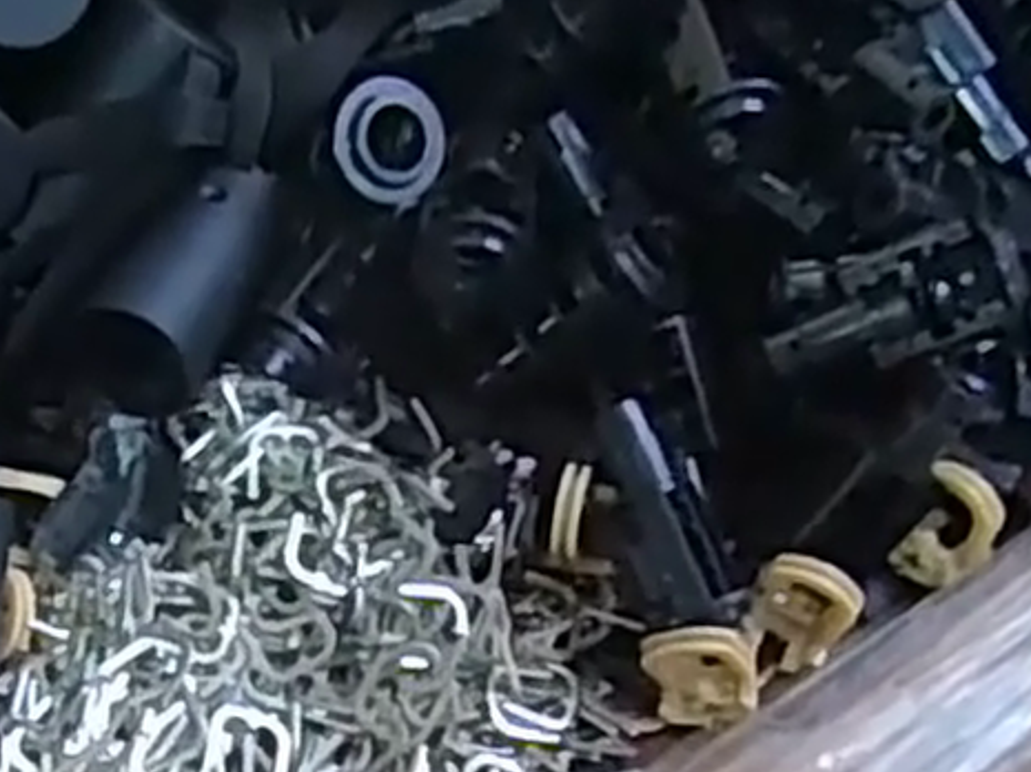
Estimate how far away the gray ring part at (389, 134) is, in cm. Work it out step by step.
Opposite edges: (389, 74), (389, 209)
Actual span ≈ 3.0 cm
Apparent span = 209 − 74 = 135 px
Focal length ≈ 1580 px
Depth = focal length × actual span ÷ apparent span = 1580 × 3.0 ÷ 135 = 35.1 cm
